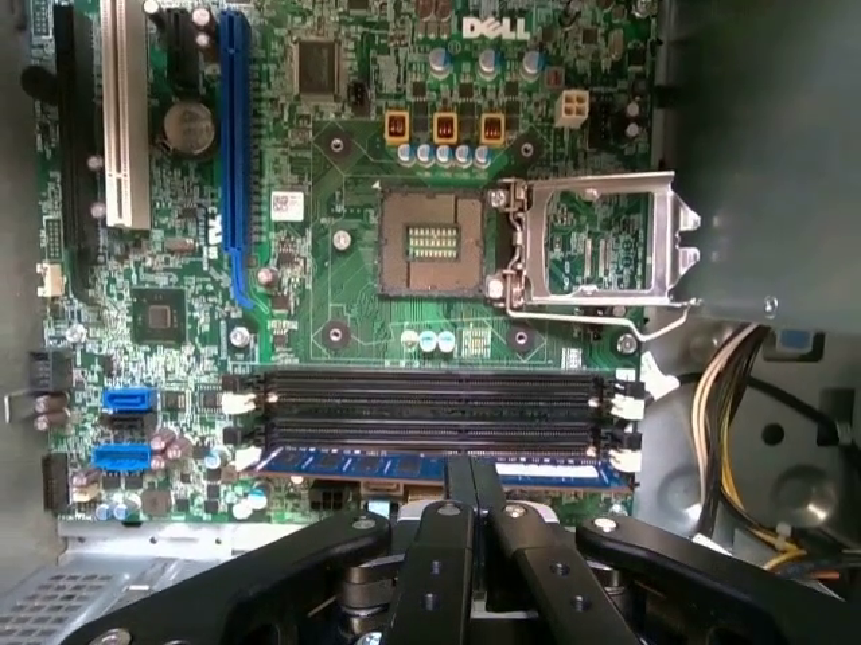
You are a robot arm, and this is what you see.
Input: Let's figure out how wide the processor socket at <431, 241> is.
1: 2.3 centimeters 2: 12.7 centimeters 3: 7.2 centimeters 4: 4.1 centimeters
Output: 4
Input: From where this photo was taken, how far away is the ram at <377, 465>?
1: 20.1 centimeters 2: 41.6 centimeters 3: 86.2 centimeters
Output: 1
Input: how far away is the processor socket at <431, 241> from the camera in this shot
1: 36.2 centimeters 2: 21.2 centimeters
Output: 2
